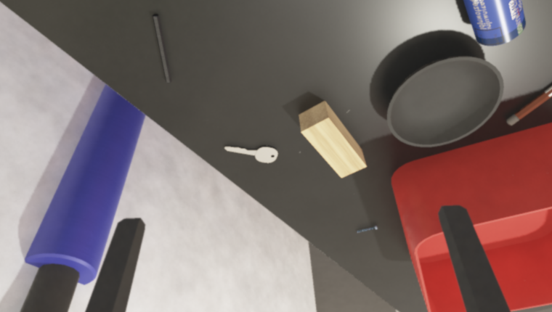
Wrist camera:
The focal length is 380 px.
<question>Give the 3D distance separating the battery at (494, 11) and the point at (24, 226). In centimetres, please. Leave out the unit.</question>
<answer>56.7</answer>
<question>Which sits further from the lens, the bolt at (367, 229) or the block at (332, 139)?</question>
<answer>bolt</answer>
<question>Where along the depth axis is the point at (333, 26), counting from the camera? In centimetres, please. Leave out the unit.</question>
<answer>29.0</answer>
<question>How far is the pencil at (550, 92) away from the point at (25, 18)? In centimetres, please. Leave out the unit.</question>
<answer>43.5</answer>
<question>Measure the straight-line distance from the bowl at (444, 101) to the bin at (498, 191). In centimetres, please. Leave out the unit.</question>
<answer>9.8</answer>
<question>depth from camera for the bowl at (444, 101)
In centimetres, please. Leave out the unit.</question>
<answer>34.2</answer>
